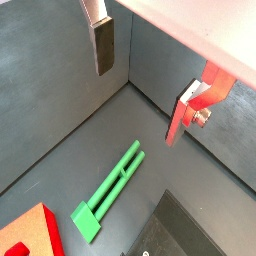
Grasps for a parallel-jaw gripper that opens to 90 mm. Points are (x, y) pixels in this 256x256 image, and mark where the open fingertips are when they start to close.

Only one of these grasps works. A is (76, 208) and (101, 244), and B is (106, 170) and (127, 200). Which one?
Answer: B

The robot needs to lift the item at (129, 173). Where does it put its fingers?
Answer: [[105, 177], [123, 199]]

